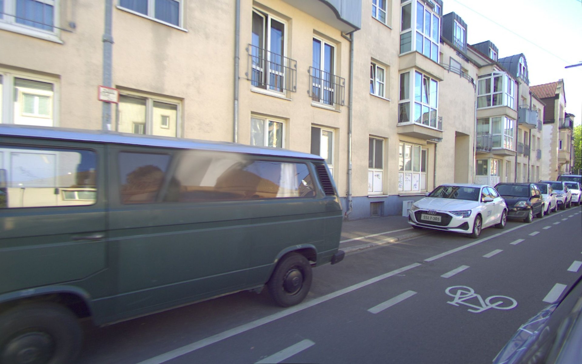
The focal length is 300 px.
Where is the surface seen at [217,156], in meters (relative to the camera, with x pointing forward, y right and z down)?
(3.07, -0.71, -0.21)

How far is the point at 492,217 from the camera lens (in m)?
8.77

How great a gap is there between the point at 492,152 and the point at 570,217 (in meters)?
8.28

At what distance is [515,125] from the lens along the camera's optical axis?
21.1m

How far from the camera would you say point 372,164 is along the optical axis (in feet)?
37.3

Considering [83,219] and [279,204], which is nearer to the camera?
[83,219]

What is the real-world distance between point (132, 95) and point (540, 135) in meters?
35.6

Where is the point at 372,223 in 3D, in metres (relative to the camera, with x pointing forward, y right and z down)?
(9.67, 2.73, 1.39)

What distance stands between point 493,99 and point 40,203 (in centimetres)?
2450

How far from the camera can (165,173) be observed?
162 inches

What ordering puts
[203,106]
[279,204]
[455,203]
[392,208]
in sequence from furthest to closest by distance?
[392,208] > [455,203] > [203,106] > [279,204]

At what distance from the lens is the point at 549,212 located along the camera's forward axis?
47.1 feet

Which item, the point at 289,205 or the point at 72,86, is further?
the point at 72,86

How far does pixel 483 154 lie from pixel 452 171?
6463 mm

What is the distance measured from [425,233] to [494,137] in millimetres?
15594

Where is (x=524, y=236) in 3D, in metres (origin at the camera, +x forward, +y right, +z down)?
(8.19, 6.48, 1.51)

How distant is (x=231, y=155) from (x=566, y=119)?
49232 mm

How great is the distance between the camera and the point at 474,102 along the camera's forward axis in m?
18.1

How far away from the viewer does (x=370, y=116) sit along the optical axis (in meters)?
10.9

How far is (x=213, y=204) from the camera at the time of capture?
9.54 feet

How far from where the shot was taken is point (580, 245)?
277 inches

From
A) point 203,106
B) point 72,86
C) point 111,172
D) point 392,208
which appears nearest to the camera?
point 111,172
